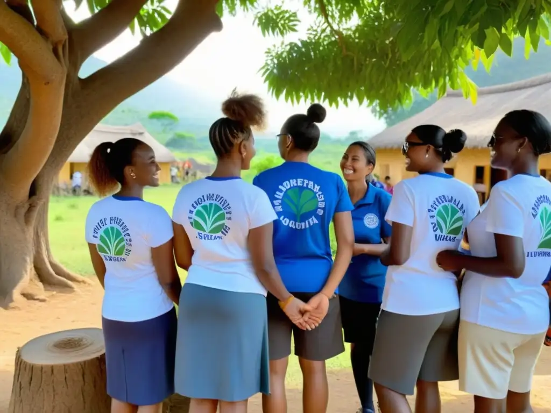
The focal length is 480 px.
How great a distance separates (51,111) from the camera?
4.52m

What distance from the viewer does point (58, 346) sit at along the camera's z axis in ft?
8.96

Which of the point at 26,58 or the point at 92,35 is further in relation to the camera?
the point at 92,35

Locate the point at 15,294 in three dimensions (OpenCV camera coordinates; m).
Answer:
(-3.30, 1.13, 6.14)

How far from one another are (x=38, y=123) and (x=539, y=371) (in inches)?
202

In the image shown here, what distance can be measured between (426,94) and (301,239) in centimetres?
331

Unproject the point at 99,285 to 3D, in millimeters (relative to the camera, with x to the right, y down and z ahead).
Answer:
(-2747, 1237, 7531)

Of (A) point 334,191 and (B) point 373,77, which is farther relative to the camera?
(B) point 373,77

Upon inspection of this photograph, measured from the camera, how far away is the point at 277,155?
41375 millimetres

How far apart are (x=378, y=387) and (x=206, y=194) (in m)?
1.22

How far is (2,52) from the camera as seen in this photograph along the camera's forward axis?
540cm

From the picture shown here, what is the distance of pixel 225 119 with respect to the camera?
6.86 ft

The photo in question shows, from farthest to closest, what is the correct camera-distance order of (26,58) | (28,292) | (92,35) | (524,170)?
1. (28,292)
2. (92,35)
3. (26,58)
4. (524,170)

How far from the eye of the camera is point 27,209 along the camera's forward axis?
6.15 meters

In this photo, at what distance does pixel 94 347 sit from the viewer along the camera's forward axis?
2.71m

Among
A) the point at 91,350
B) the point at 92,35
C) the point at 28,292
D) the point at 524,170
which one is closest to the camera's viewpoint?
the point at 524,170

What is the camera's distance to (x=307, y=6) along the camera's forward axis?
5648 millimetres

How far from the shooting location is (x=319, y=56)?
4707 millimetres

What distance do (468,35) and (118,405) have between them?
8.48 ft

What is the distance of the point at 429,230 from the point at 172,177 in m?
34.5

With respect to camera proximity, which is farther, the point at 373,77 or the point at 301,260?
the point at 373,77

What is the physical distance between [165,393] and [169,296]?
440 millimetres

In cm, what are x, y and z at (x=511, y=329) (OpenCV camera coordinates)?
(100, 52, 204)
